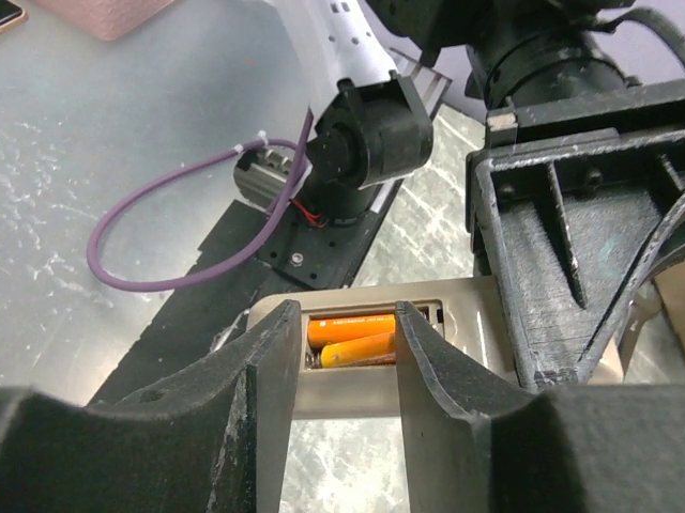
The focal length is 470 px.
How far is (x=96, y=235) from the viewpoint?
38.3 centimetres

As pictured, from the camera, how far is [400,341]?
0.401ft

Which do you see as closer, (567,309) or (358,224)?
(567,309)

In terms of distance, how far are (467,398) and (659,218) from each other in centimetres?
12.0

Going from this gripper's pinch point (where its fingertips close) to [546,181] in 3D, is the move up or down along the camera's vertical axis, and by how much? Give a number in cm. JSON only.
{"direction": "up", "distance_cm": 4.4}

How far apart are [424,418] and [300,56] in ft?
1.173

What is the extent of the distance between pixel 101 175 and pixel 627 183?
1.354ft

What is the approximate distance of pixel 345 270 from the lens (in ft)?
1.408

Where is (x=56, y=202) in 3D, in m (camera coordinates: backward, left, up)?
(-0.397, 0.239, 0.045)

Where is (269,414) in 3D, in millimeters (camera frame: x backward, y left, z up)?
(-103, 16, -35)

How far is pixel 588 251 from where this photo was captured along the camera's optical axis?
148 millimetres

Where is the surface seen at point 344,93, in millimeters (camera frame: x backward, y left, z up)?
(-334, -2, 118)

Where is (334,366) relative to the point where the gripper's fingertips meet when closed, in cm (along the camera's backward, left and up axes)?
(-1.3, 0.4, -2.0)

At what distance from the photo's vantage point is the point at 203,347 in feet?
1.192

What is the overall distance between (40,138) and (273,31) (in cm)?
30.6

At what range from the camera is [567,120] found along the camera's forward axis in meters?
0.158

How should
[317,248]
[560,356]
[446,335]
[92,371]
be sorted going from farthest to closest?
[317,248]
[92,371]
[446,335]
[560,356]

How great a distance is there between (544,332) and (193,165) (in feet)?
1.259

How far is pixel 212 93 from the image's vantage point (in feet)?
1.660

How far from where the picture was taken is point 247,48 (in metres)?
0.562

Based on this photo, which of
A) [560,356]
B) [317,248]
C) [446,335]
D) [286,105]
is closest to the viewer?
[560,356]

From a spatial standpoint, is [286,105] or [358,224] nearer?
[358,224]

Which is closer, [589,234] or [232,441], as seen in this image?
[232,441]

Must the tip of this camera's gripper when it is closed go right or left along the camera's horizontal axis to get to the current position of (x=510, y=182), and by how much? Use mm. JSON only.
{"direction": "right", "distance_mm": 56}

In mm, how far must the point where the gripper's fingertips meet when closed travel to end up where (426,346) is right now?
51

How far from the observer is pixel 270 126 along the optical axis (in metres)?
0.502

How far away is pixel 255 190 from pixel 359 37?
173mm
